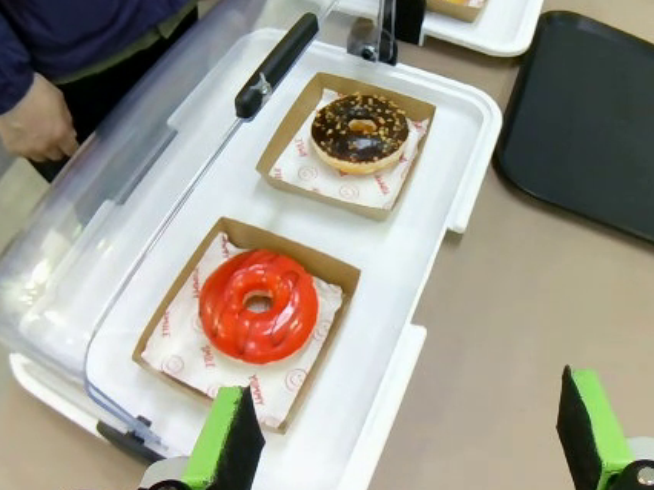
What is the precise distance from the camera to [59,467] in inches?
15.12

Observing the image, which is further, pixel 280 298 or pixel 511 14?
pixel 511 14

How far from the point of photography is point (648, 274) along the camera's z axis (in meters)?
0.472

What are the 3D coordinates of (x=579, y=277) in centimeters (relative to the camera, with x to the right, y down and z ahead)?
(22.9, 3.1, 47.1)

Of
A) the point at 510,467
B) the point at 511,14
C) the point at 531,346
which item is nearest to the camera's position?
the point at 510,467

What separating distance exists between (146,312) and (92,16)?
1.171 feet

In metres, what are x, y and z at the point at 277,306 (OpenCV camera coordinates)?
(-0.038, 0.046, 0.416)

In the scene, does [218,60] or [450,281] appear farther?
[450,281]

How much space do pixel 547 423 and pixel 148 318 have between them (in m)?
0.335

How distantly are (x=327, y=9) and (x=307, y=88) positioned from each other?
0.602 ft

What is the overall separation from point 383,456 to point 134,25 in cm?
55.6

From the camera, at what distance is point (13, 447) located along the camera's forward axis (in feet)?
1.281

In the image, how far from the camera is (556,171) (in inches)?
20.97

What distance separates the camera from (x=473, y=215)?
19.87 inches

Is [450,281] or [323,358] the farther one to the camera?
[450,281]

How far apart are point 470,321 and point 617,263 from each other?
0.164 m

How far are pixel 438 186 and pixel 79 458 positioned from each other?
1.300 feet

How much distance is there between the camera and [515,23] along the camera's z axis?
2.151 ft

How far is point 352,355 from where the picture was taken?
1.410ft

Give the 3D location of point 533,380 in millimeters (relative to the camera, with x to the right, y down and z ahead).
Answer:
(166, 111, 422)

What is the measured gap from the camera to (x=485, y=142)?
1.730ft

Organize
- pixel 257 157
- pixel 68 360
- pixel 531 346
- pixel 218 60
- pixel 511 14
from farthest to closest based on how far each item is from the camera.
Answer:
pixel 511 14 > pixel 257 157 > pixel 531 346 > pixel 218 60 > pixel 68 360

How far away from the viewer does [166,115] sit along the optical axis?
1.081 feet
